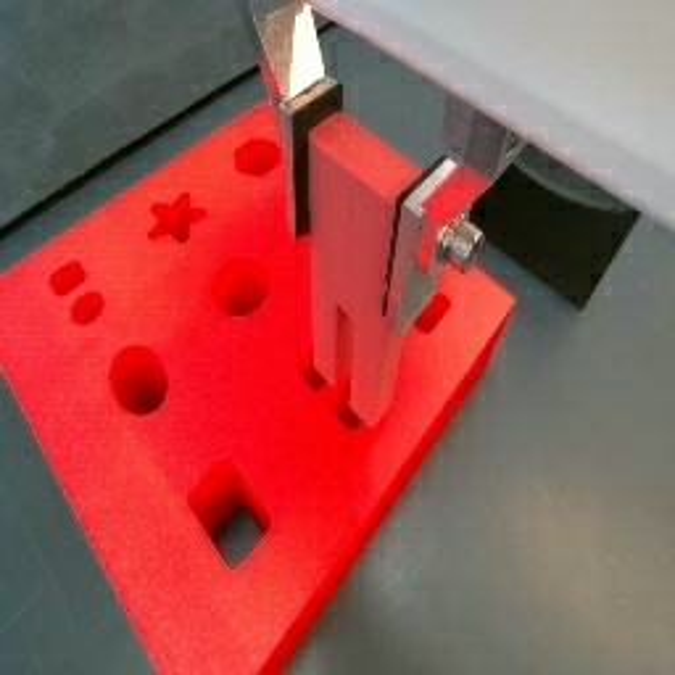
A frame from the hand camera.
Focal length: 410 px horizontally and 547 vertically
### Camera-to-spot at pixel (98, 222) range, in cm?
~26.4 centimetres

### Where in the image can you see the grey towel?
can't see any grey towel

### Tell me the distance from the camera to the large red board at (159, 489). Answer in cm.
~18.7 centimetres

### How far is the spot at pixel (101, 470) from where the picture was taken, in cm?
~19.0 centimetres

